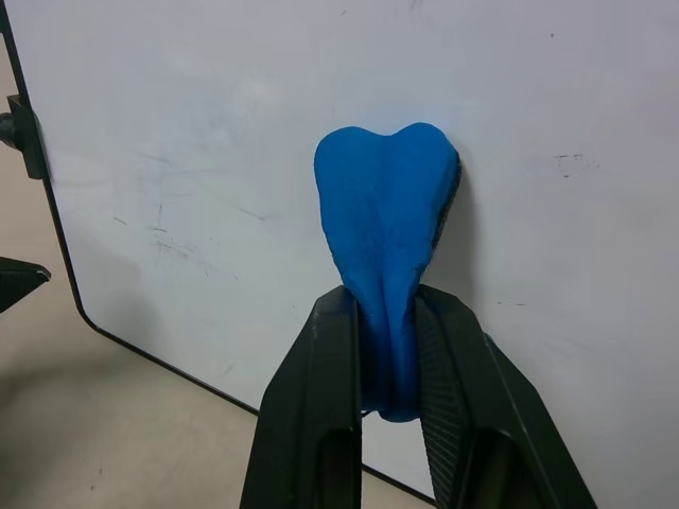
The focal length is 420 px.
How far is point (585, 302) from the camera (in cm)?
10.9
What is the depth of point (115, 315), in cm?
21.5
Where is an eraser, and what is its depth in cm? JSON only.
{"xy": [388, 227], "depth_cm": 9.7}
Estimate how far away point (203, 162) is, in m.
0.140
